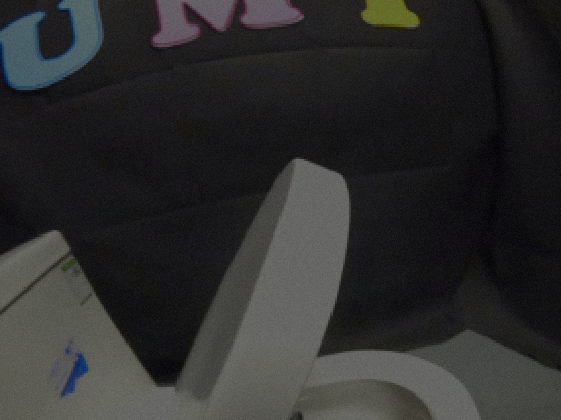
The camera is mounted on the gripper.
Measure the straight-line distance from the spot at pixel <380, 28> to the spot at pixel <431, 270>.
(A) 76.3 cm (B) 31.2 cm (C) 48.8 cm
A
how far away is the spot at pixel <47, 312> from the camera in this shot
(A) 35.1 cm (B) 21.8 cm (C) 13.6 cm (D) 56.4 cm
A
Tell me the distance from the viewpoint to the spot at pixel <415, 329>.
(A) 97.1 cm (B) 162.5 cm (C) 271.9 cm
A
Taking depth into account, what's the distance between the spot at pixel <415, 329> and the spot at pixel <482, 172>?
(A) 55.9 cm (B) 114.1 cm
A
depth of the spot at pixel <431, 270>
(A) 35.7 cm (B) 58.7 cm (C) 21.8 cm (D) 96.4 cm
D
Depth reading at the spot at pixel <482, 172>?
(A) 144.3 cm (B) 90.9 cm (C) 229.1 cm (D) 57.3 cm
B
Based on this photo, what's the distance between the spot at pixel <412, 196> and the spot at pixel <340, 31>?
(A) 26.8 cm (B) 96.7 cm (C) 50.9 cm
C
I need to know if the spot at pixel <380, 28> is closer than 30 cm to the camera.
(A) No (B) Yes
A
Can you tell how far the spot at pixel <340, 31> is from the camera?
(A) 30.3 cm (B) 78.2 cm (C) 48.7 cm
B
